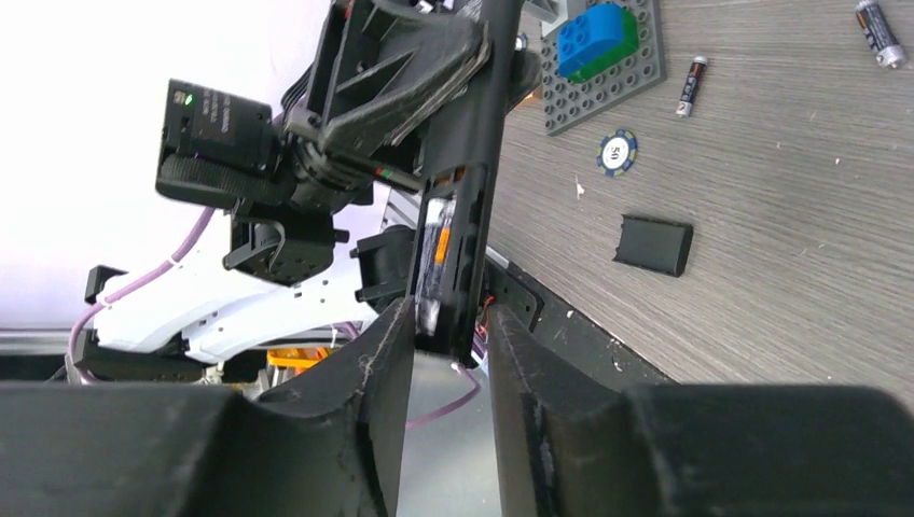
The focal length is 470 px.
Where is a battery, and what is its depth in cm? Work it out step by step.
Pixel: (700, 64)
Opposite edges: (680, 116), (702, 56)
Span in the image = √((702 − 680)² + (116 − 56)²) = 64 px
Physical span ≈ 4.4 cm
Depth = focal length × physical span / span in the image = 470 × 4.4 / 64 = 32.3 cm
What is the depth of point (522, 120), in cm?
51.1
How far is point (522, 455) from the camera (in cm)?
6.5
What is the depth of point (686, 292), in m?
0.338
